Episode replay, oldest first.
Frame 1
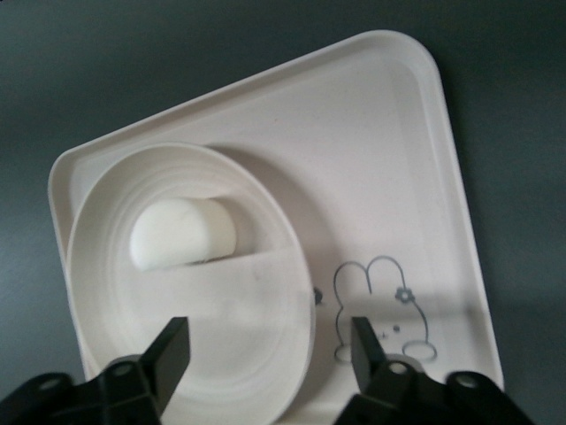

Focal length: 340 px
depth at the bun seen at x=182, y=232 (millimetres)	197
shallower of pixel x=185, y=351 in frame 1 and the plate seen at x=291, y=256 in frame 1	pixel x=185, y=351 in frame 1
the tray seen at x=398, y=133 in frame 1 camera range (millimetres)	184
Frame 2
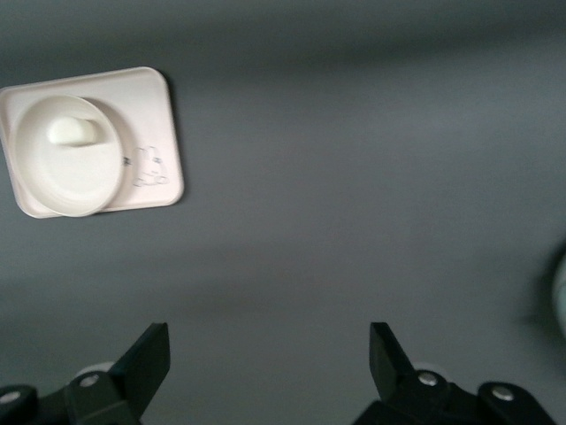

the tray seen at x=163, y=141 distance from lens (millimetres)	553
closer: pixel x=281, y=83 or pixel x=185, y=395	pixel x=281, y=83
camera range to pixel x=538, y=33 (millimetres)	472
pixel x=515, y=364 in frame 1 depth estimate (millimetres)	172
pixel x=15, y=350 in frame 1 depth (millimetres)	325
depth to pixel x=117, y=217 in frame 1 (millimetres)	261
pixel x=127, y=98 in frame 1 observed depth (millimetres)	255
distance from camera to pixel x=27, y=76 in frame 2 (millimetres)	564
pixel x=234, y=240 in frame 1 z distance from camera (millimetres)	223
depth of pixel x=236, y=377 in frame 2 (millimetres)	616
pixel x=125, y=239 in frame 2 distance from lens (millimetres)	592
